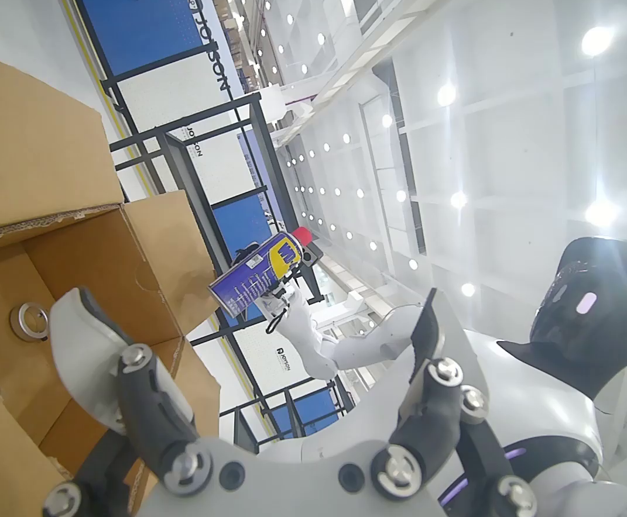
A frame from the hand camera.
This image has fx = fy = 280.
camera-to-point [569, 407] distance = 38.7 centimeters.
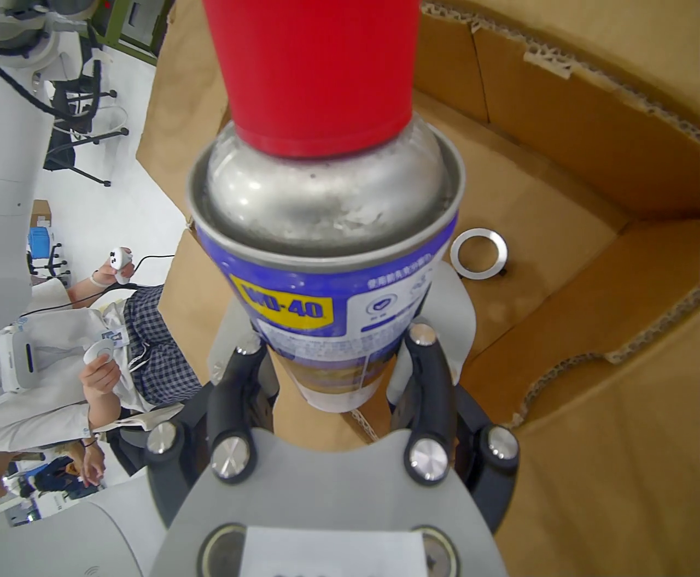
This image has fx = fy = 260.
camera-to-point [490, 79] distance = 15.6 centimeters.
